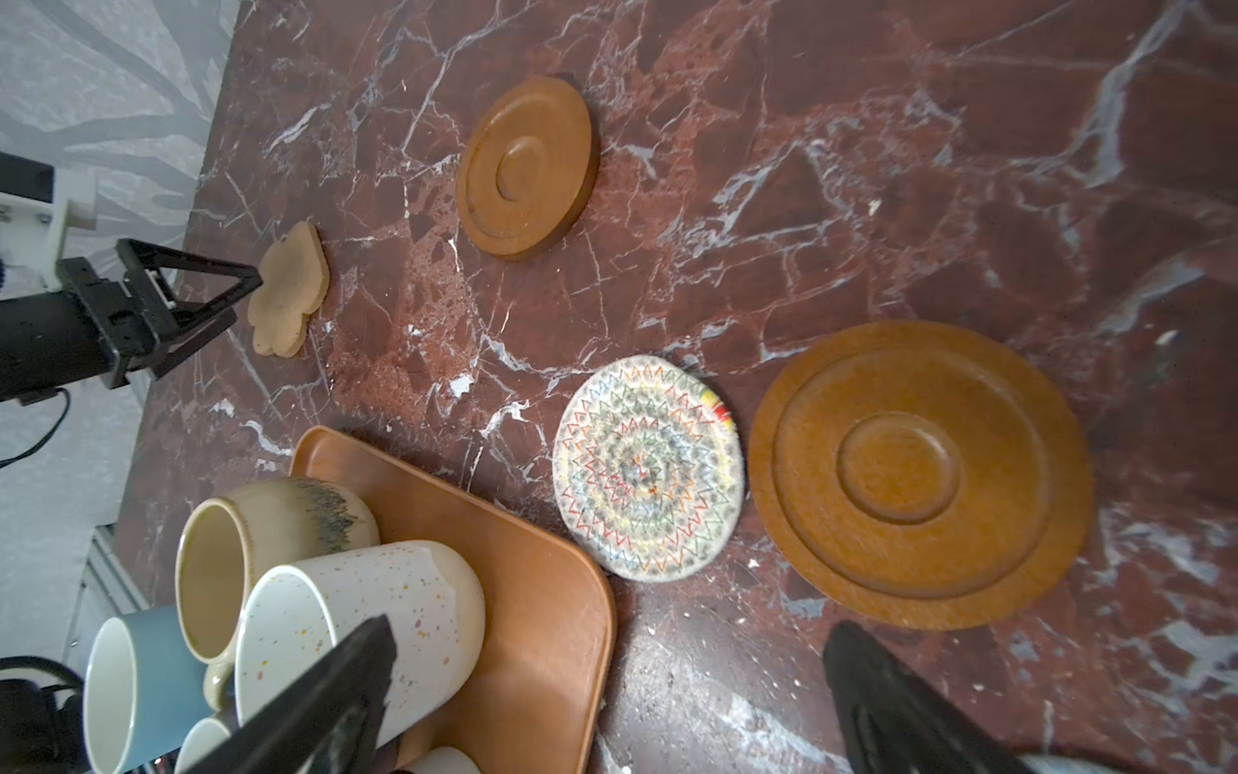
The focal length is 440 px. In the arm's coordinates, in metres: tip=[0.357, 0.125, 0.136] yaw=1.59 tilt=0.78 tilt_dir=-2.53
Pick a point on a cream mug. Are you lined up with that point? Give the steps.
Cream mug: at (285, 520)
Going straight down, the gripper lands at: (726, 544)
Offset right in the image ~ -0.237 m
Offset up in the image ~ 0.006 m
Image right, in the arm's axes = (cos(yaw), sin(yaw)) = (cos(1.59), sin(1.59)) = (-0.019, 1.000)
Image up, in the arm's axes = (-sin(yaw), cos(yaw)) = (-1.000, -0.019)
Move = offset right * image right + offset up * image up = -0.237 * (-0.019, 1.000) + 0.006 * (-1.000, -0.019) = (-0.001, -0.237) m
New position = tip + move = (0.357, 0.125) + (-0.001, -0.237) = (0.356, -0.112) m
Length of the move = sqrt((-0.001)**2 + (-0.237)**2) = 0.237 m
Lined up (within 0.02 m)? 0.237 >= 0.02, so no
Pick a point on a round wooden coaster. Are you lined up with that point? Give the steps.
Round wooden coaster: at (922, 474)
Going straight down, the gripper lands at: (726, 544)
Offset right in the image ~ 0.078 m
Offset up in the image ~ 0.031 m
Image right, in the arm's axes = (cos(yaw), sin(yaw)) = (cos(1.59), sin(1.59)) = (-0.019, 1.000)
Image up, in the arm's axes = (-sin(yaw), cos(yaw)) = (-1.000, -0.019)
Move = offset right * image right + offset up * image up = 0.078 * (-0.019, 1.000) + 0.031 * (-1.000, -0.019) = (-0.032, 0.077) m
New position = tip + move = (0.357, 0.125) + (-0.032, 0.077) = (0.325, 0.202) m
Length of the move = sqrt((-0.032)**2 + 0.077**2) = 0.083 m
Lined up (within 0.02 m)? 0.083 >= 0.02, so no
